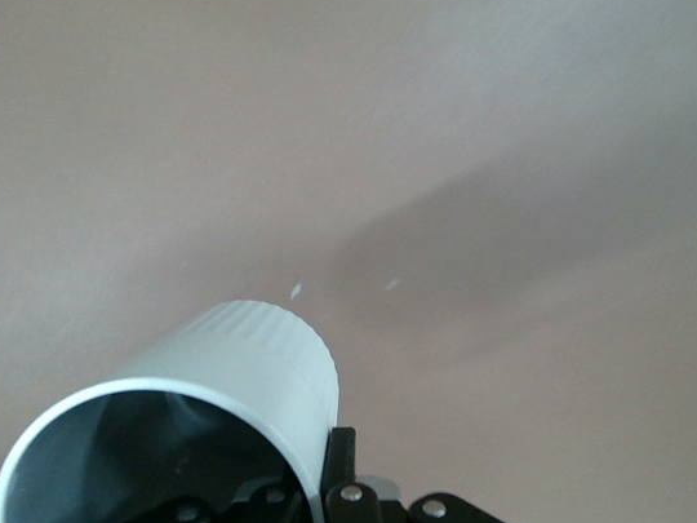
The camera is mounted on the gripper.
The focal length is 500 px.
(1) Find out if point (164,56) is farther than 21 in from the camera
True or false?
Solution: False.
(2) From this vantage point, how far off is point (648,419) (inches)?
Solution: About 13.1 in from the camera.
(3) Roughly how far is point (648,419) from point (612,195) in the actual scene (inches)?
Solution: Close to 6.2 in.
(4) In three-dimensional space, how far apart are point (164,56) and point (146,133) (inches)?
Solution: Straight line: 1.9 in.
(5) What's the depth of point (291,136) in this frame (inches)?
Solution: The camera is 12.2 in from point (291,136).
